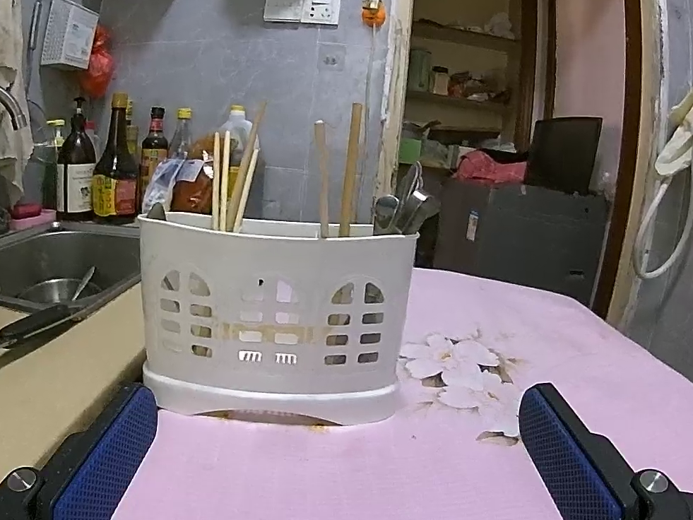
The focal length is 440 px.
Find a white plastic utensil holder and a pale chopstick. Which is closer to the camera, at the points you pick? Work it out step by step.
White plastic utensil holder: pixel (266, 317), depth ≈ 26.0 cm
Pale chopstick: pixel (246, 167), depth ≈ 32.0 cm
Depths: 26.0 < 32.0
Answer: white plastic utensil holder
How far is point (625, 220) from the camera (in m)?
1.010
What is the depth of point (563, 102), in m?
1.747
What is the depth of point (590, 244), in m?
1.354
